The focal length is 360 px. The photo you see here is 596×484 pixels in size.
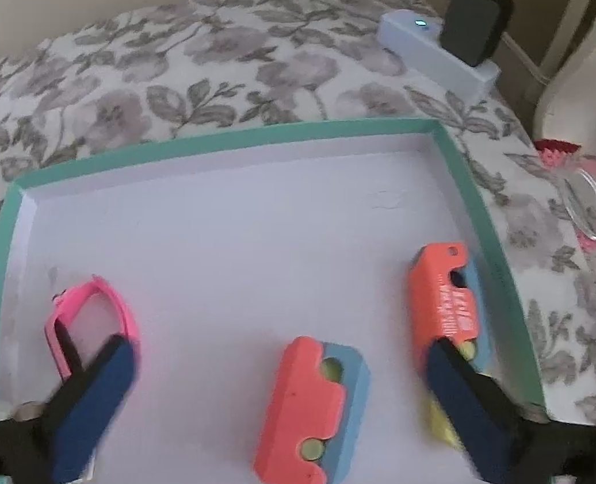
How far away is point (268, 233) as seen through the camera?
7.91 inches

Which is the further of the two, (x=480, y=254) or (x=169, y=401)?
(x=480, y=254)

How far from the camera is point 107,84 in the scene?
10.41 inches

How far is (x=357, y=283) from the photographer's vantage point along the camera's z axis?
19.0 centimetres

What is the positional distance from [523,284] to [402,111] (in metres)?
0.156

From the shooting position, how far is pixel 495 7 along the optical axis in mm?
191

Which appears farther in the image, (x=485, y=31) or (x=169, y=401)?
(x=485, y=31)

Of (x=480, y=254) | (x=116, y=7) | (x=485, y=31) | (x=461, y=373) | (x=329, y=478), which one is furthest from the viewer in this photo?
(x=116, y=7)

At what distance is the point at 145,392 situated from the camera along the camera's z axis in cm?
15.8

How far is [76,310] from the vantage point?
0.171 m

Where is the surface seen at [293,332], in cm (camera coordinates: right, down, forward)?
(-0.2, 4.6, 17.7)

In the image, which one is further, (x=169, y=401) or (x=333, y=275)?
(x=333, y=275)

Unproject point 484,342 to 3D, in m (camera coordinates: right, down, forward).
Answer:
(0.094, 0.051, 0.156)

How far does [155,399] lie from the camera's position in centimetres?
15.8

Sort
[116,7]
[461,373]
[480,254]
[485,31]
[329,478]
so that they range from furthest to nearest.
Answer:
[116,7] > [485,31] > [480,254] > [329,478] > [461,373]

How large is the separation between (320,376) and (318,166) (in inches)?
5.13

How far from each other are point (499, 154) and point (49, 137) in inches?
14.55

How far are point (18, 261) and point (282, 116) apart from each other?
214mm

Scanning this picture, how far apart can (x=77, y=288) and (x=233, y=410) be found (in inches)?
4.16

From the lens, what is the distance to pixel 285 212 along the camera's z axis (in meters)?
0.207

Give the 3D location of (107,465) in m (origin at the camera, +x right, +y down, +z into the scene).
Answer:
(-0.098, 0.119, 0.139)

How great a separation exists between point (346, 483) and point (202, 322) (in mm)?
112

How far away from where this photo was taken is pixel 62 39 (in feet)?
1.028
